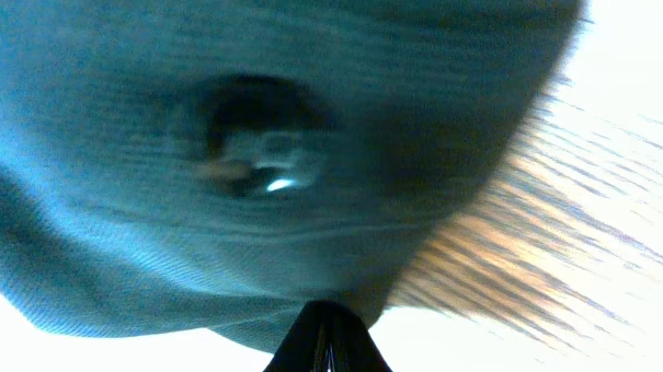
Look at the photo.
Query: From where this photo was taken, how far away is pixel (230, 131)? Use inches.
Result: Close to 3.5 inches.
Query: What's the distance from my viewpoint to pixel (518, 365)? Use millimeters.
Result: Estimated at 93 millimeters.
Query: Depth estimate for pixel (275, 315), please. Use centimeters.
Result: About 11.0 centimeters from the camera.
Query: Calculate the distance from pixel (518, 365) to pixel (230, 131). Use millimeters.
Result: Looks like 97 millimeters.
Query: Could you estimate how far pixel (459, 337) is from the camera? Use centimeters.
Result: Approximately 9.6 centimeters.
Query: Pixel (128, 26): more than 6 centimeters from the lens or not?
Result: yep
